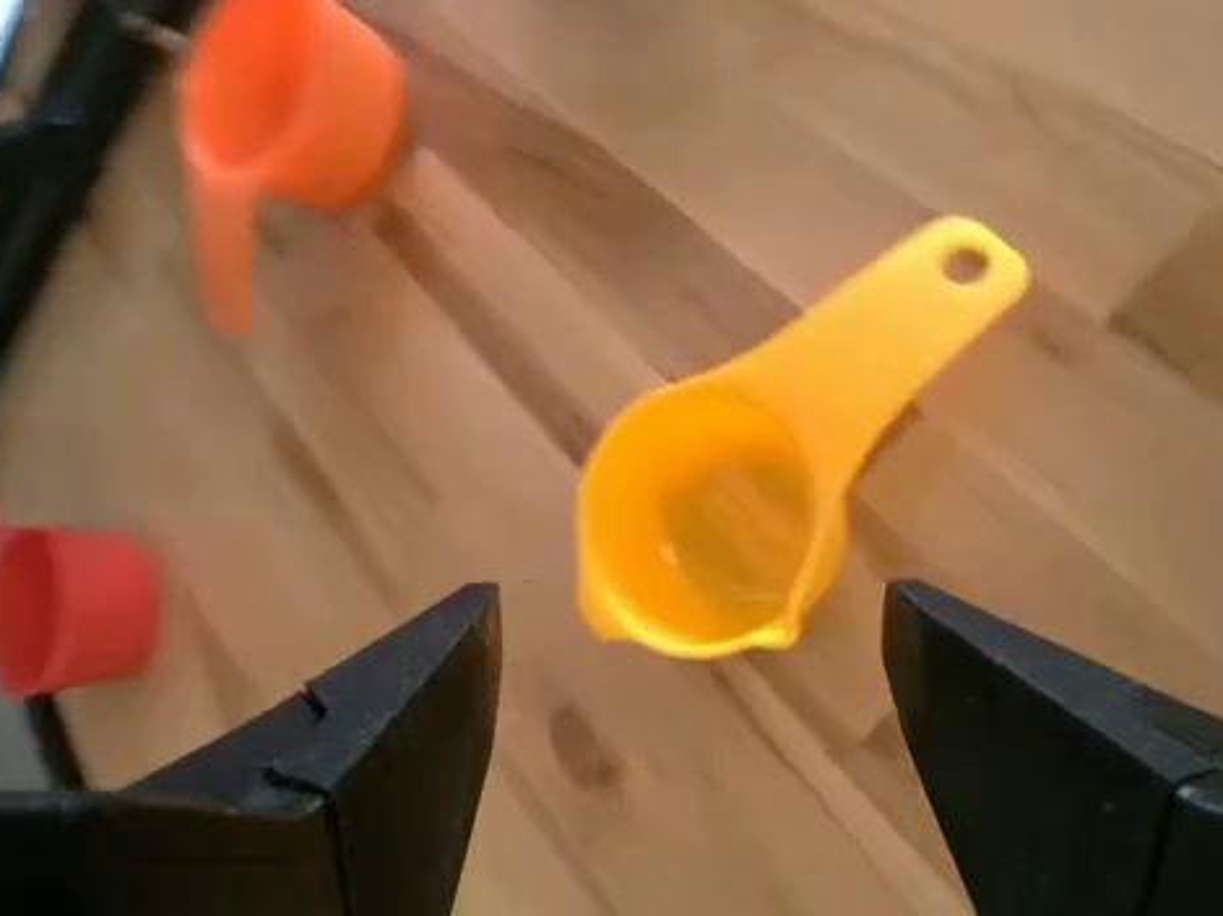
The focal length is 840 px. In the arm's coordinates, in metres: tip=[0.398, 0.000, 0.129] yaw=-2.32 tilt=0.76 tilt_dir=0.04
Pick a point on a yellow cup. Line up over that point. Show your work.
Yellow cup: pixel (716, 532)
Spot straight below the gripper: (954, 604)
Error right in the image ≈ -0.068 m
Error up in the image ≈ 0.022 m
Image right, in the arm's axes = (cos(yaw), sin(yaw)) = (cos(-2.32), sin(-2.32)) = (-0.681, -0.732)
Image up, in the arm's axes = (-sin(yaw), cos(yaw)) = (0.732, -0.681)
Move = error right × image right + error up × image up = -0.068 × (-0.681, -0.732) + 0.022 × (0.732, -0.681) = (0.062, 0.035) m
New position = tip + move = (0.398, 0.000) + (0.062, 0.035) = (0.460, 0.035) m
Length of the move = √(0.062² + 0.035²) = 0.071 m
Already lined up (within 0.02 m)? 0.071 ≥ 0.02, so no
